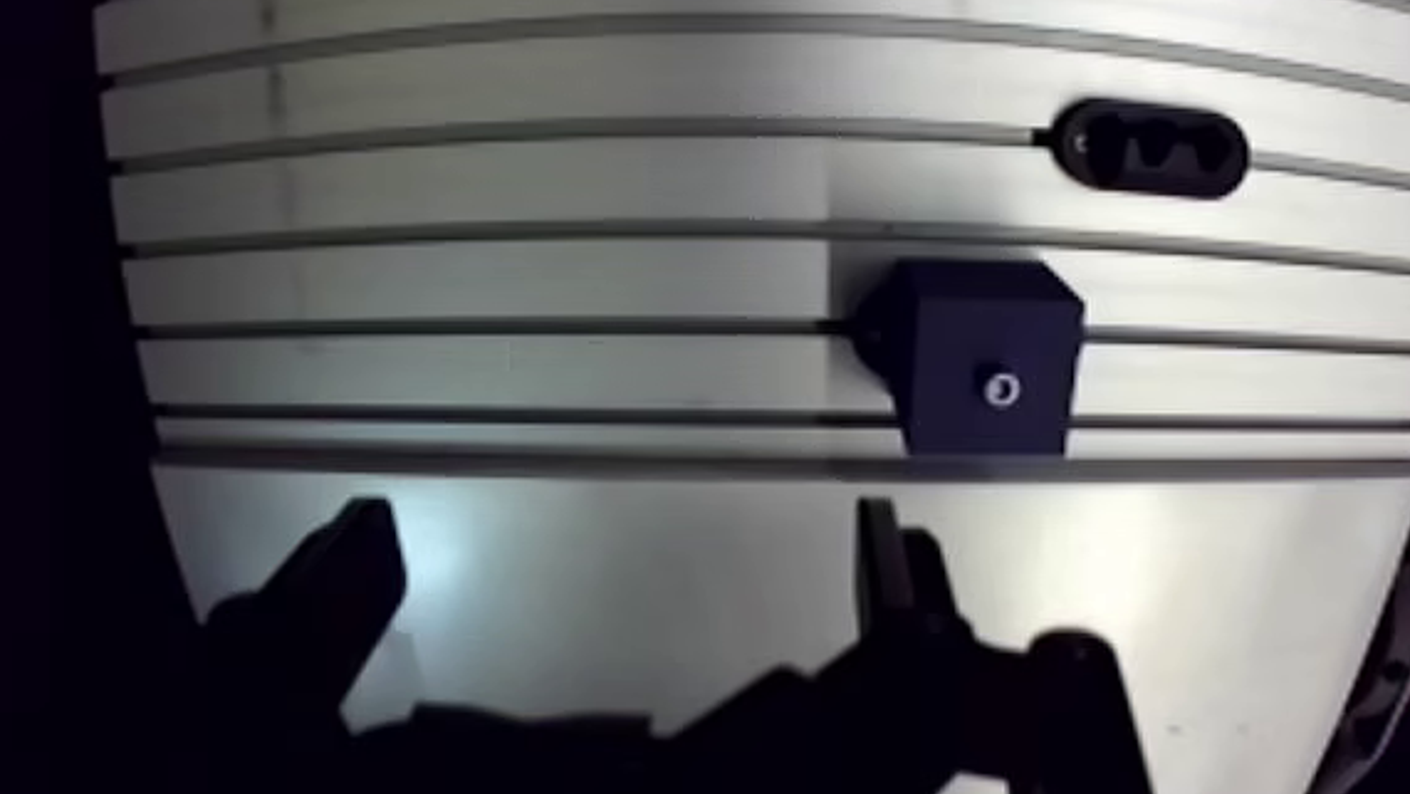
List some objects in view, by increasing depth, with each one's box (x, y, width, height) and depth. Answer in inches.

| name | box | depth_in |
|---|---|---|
| dark blue box | [848, 260, 235, 195] | 16.0 |
| black oval holder | [1044, 99, 208, 99] | 16.7 |

